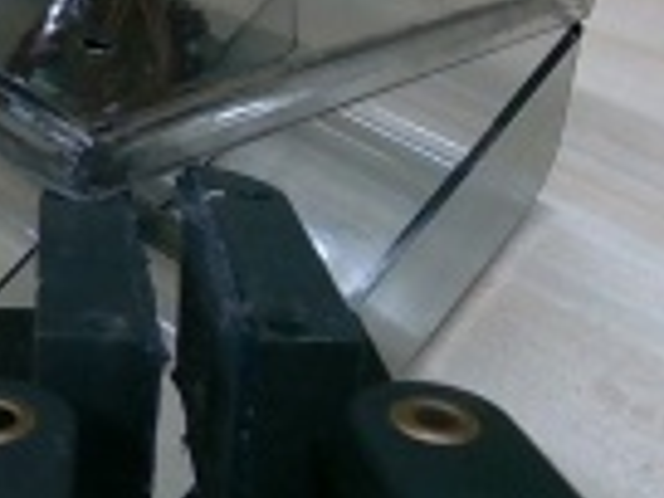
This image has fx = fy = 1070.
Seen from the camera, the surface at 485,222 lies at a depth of 199 mm.
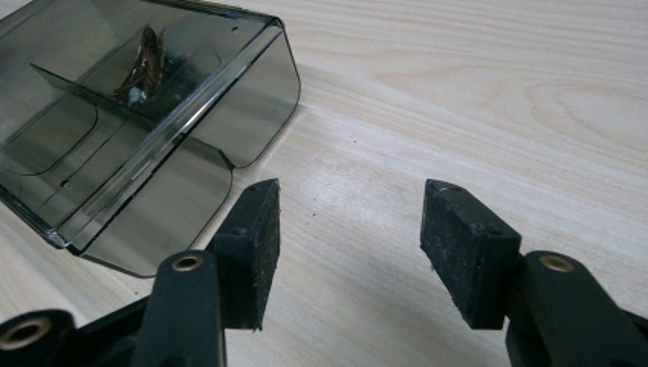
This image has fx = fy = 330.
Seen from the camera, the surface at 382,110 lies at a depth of 172 mm.
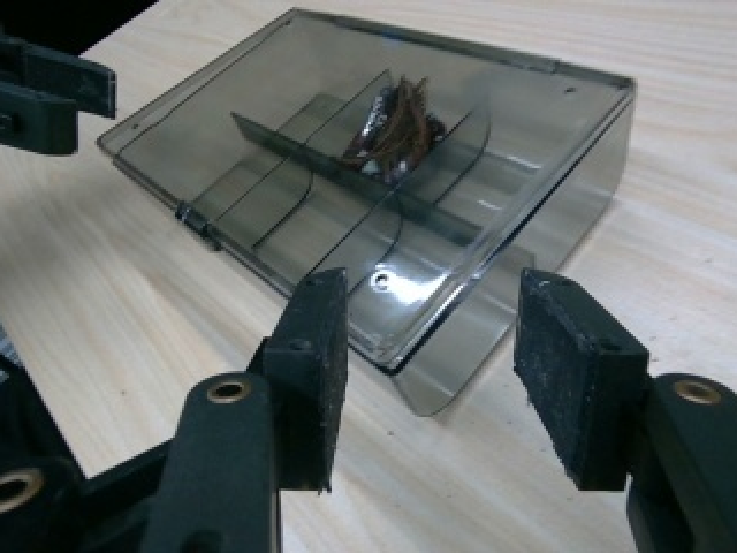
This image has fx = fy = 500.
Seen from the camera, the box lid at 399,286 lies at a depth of 195 mm.
